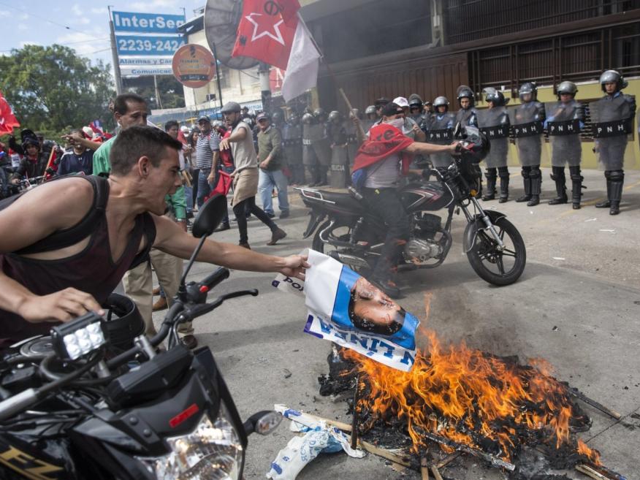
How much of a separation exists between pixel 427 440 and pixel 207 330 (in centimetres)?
271

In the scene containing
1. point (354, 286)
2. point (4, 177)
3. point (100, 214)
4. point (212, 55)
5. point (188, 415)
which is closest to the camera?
point (188, 415)

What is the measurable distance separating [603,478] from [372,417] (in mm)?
1145

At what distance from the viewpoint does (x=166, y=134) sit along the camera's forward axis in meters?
2.52

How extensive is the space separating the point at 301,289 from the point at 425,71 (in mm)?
13063

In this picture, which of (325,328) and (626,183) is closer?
(325,328)

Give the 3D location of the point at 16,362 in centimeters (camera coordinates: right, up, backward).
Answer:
(-83, -33, -155)

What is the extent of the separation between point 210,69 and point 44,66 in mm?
30051

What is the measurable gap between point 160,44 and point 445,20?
23.6 meters

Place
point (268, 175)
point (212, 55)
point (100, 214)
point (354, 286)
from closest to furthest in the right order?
1. point (100, 214)
2. point (354, 286)
3. point (268, 175)
4. point (212, 55)

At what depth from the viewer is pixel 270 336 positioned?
4.82 m

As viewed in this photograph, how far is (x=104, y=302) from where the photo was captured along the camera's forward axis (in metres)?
2.56

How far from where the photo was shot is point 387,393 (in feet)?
10.4

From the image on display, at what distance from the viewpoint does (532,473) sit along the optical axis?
8.85 feet

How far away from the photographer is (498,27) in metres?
12.9

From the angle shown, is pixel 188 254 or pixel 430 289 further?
pixel 430 289

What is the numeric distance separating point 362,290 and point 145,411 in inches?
54.0

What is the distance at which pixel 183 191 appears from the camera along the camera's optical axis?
6.94m

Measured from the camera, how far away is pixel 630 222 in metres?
7.21

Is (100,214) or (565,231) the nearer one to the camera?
(100,214)

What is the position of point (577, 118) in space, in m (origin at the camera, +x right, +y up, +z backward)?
(3.73, 1.76, -8.25)

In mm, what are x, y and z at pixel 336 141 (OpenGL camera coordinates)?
(373, 2247, -12917)

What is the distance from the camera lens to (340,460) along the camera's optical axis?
2.99 meters
